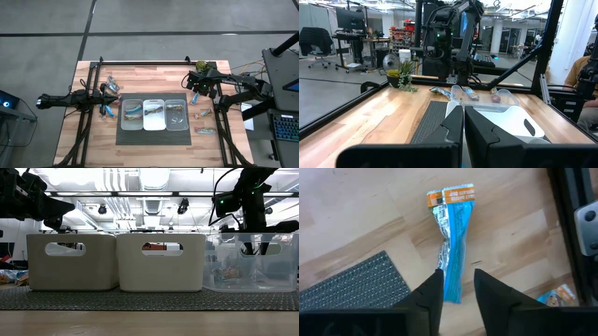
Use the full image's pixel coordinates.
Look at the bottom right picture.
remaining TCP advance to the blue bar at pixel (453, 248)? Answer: approximately 3.1 centimetres
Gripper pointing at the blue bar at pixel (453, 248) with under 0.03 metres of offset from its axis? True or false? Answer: true
